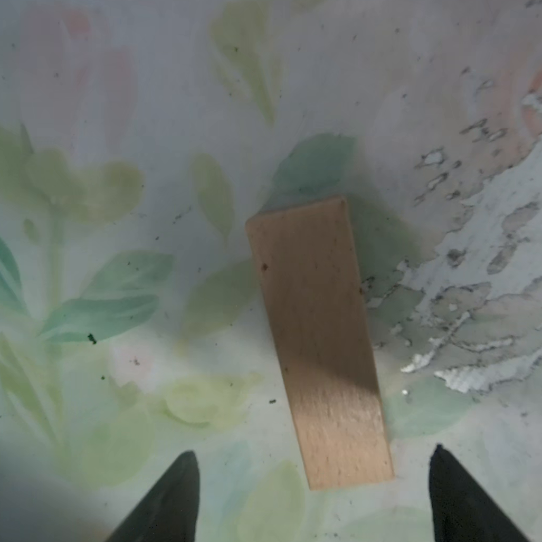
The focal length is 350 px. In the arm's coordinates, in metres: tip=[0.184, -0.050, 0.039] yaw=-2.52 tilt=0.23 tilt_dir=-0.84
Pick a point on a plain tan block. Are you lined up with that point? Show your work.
Plain tan block: at (319, 344)
Where the gripper would land: (313, 415)
Offset right in the picture ≈ 0.001 m
Offset up in the picture ≈ 0.022 m
Picture right, in the arm's axes = (cos(yaw), sin(yaw)) = (cos(-2.52), sin(-2.52)) = (-0.813, -0.582)
Picture up, in the arm's axes = (-sin(yaw), cos(yaw)) = (0.582, -0.813)
Move = offset right * picture right + offset up * picture up = 0.001 * (-0.813, -0.582) + 0.022 * (0.582, -0.813) = (0.012, -0.018) m
Goal = tip + move = (0.184, -0.050) + (0.012, -0.018) = (0.196, -0.068) m
Length of the move = sqrt(0.012^2 + (-0.018)^2) = 0.022 m
Lined up (within 0.02 m)? 0.022 >= 0.02, so no
